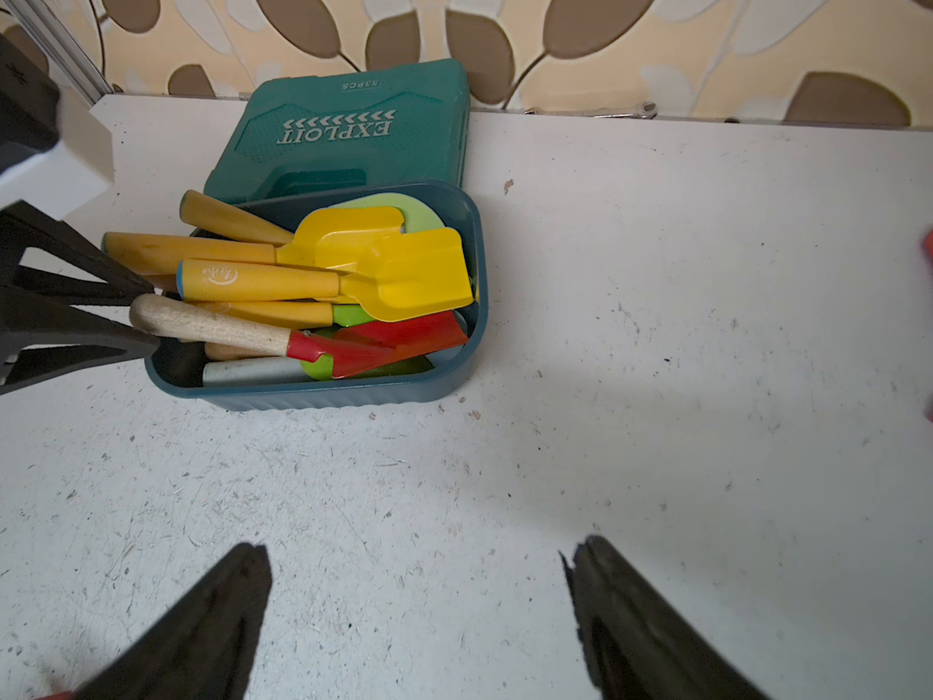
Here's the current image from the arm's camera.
is the gripper left of the dark teal storage box located at 174,366?
No
To reach the dark teal storage box located at 174,366, does the red shovel located at 380,343 need to go left or right, judging by the image?
Left
